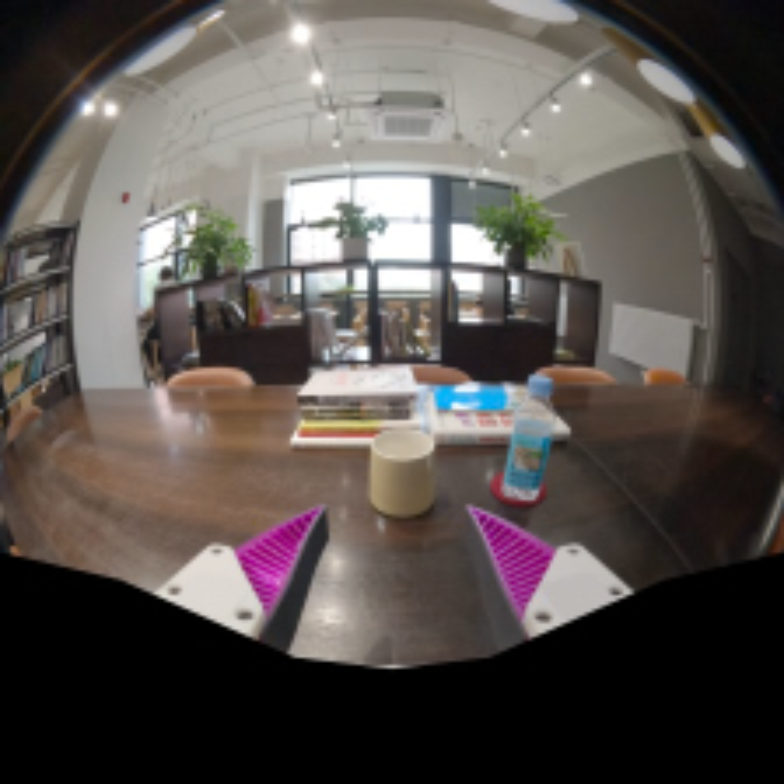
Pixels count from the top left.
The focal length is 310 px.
Input: Tell me the actual length of the pale yellow cup seen at (x=400, y=460). Use centimetres.
Output: About 11.2 cm.
Input: open gripper how much for the pale yellow cup seen at (x=400, y=460) (centimetres)?
Output: About 7.3 cm.
Input: Which is nearest the camera out of the blue cap seen at (x=537, y=386) and the red coaster seen at (x=495, y=484)?
Output: The blue cap.
